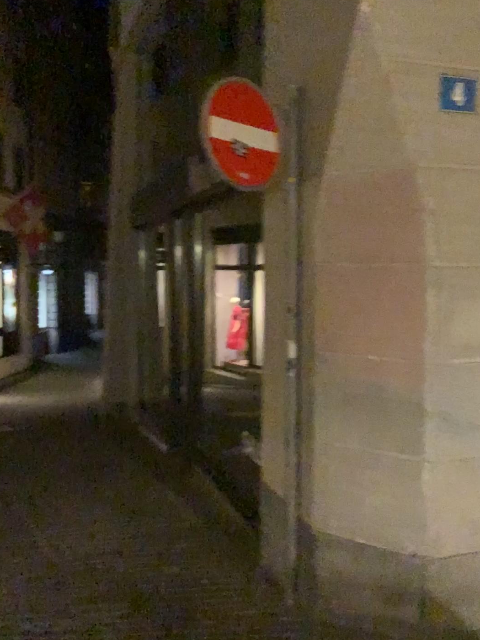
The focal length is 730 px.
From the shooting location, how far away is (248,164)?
354 centimetres

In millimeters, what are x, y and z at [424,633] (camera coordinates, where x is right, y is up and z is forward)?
(844, -1438, 3382)

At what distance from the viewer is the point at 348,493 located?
139 inches

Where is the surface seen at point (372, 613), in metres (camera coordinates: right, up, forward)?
(0.63, -1.39, 3.49)

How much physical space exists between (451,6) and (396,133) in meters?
0.62

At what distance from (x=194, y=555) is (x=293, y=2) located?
10.6 feet

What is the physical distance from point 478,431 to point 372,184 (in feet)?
4.11

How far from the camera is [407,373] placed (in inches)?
131

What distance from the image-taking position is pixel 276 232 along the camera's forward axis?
367 cm

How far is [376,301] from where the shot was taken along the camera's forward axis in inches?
133

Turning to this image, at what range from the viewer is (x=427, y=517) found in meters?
3.39

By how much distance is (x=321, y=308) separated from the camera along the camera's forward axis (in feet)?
11.7

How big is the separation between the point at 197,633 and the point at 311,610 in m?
0.58

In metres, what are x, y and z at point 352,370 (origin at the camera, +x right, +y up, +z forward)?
(0.53, -0.24, 3.46)

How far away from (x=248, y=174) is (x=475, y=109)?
3.59 feet

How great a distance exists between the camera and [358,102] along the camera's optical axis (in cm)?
321

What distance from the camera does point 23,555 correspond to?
4.72 metres
